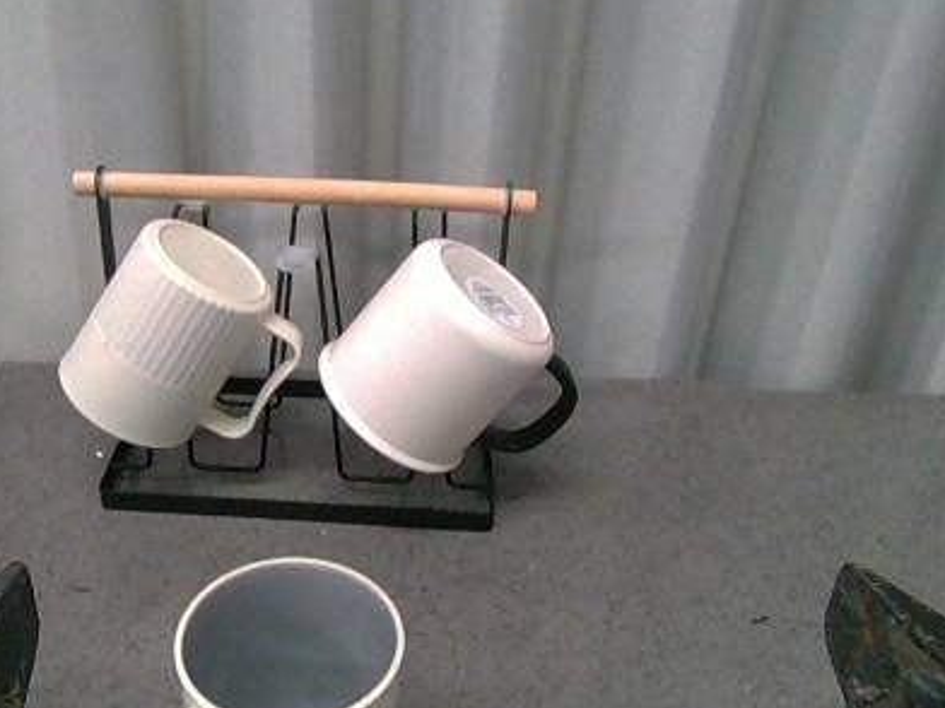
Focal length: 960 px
Q: What tool-frame translation puts the tip on the cup at (288, 649) (centimeters)? No need to be exact. Write numbers in words.
A: left: three centimetres / down: twenty-three centimetres / forward: twenty-two centimetres
Q: The wooden bar at (169, 186) closer than 20 centimetres to the fingertips? (Y/N)
A: N
Q: Are my finger tips less than 60 centimetres off from the smooth white mug at (184, 302)? (Y/N)
A: Y
